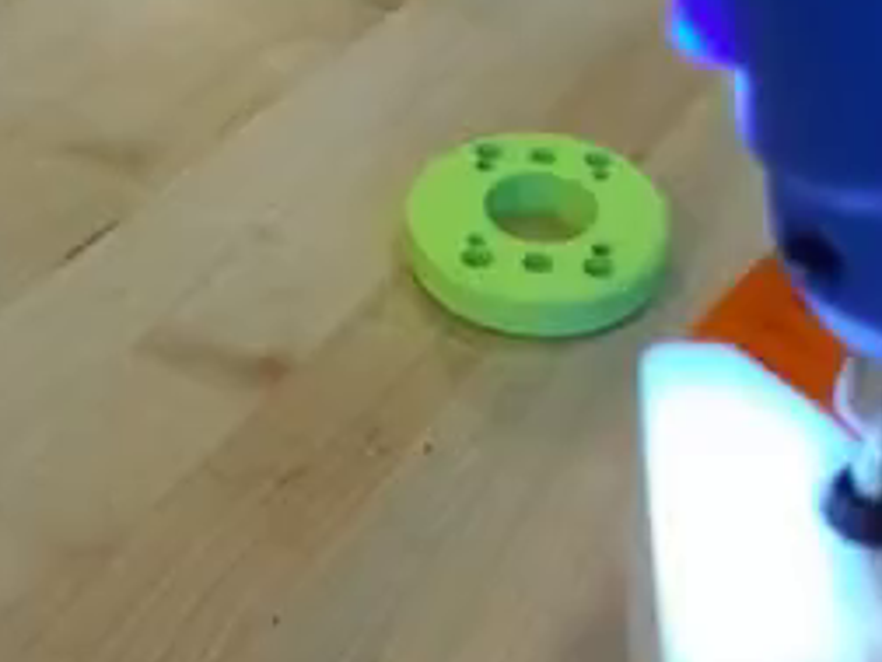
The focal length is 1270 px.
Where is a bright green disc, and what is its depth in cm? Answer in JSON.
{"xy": [537, 211], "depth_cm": 44.0}
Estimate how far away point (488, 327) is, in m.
0.404
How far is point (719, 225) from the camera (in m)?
0.461
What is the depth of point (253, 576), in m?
0.326
